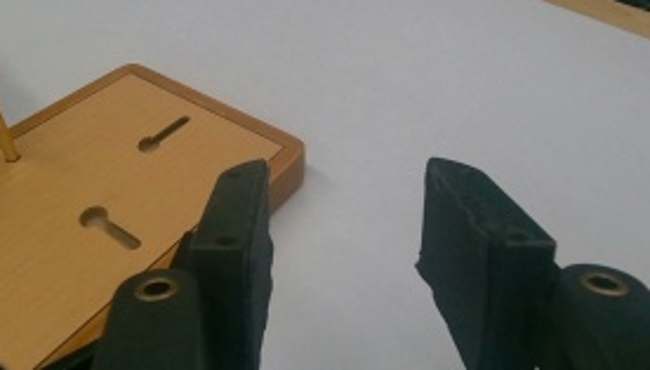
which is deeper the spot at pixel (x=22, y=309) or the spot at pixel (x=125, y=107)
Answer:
spot at pixel (x=125, y=107)
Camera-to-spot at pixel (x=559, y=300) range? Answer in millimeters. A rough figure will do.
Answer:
70
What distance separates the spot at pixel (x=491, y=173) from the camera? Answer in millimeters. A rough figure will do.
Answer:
256
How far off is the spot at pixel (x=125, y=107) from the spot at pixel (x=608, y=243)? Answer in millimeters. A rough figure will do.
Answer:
230
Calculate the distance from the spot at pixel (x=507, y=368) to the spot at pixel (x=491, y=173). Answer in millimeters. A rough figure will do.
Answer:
189
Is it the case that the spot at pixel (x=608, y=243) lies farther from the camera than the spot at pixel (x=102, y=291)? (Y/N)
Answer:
Y
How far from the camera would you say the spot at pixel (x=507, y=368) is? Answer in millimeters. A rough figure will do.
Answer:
78
